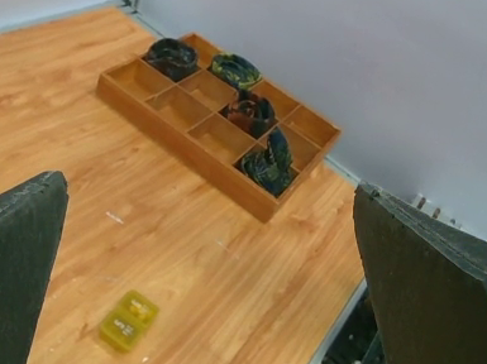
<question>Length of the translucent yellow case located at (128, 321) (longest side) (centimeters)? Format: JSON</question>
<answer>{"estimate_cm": 6.0}</answer>
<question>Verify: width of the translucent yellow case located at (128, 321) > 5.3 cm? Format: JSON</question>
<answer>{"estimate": false}</answer>
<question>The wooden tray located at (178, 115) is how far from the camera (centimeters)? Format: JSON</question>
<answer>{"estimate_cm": 82.7}</answer>
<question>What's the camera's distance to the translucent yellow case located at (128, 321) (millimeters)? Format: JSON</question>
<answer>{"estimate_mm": 523}</answer>
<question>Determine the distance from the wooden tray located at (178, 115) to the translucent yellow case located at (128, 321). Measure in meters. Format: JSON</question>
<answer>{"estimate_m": 0.381}</answer>
